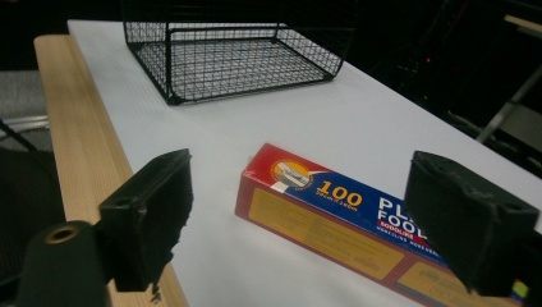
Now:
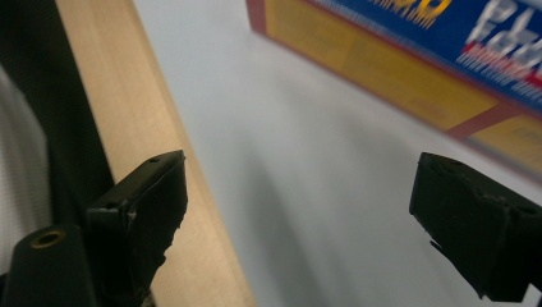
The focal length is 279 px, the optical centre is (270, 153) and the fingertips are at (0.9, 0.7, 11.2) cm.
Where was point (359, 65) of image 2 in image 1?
[317, 236]
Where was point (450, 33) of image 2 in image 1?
[368, 214]
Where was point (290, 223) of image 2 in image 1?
out of view
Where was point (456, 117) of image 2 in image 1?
[385, 267]
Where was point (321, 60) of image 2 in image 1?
[289, 234]
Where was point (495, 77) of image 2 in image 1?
[399, 237]
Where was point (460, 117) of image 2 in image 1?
[388, 267]
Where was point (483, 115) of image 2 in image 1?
[400, 264]
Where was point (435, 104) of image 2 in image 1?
[370, 260]
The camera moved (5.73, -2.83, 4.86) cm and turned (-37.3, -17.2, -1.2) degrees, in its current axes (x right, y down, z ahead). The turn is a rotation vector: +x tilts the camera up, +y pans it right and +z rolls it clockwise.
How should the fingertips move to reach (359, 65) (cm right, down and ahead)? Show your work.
Match in image 1: (317, 236)
Lens distortion: small
Corrected for the turn = (317, 236) rotated by (37.3, 17.2, 1.2) degrees = (416, 47)
Parallax in x = 416 - 359 = 57 px
Pixels from centre = 416 - 270 = 146 px
Depth = (focal length × move right - pixels from centre × move ahead) / parallax = (279 × 5.73 - 146 × 4.86) / 57 = (1598.67 - 709.56) / 57 = 889.11 / 57 = 15.6 cm
Right of the camera = (x - centre x) × depth / focal length = (359 - 270) × 15.6 / 279 = 5.0 cm
Down from the camera = (y - centre y) × depth / focal length = (65 - 153) × 15.6 / 279 = -4.9 cm
From the fingertips = (right, down, depth) - fingertips = (5.0, -4.9, 15.6) - (0.9, 0.7, 11.2) = (4.1, -5.6, 4.4) cm
Between the fingers? no
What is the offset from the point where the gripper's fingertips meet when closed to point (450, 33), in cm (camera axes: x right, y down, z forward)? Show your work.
Match in image 1: (368, 214)
Lens distortion: small
Corrected for the turn = (368, 214) rotated by (37.3, 17.2, 1.2) degrees = (494, 19)
Parallax in x = 494 - 450 = 44 px
Pixels from centre = 494 - 270 = 224 px
Depth = (focal length × move right - pixels from centre × move ahead) / parallax = (279 × 5.73 - 224 × 4.86) / 44 = (1598.67 - 1088.64) / 44 = 510.03 / 44 = 11.6 cm
Right of the camera = (x - centre x) × depth / focal length = (450 - 270) × 11.6 / 279 = 7.5 cm
Down from the camera = (y - centre y) × depth / focal length = (33 - 153) × 11.6 / 279 = -5.0 cm
From the fingertips = (right, down, depth) - fingertips = (7.5, -5.0, 11.6) - (0.9, 0.7, 11.2) = (6.6, -5.7, 0.4) cm
Between the fingers? no
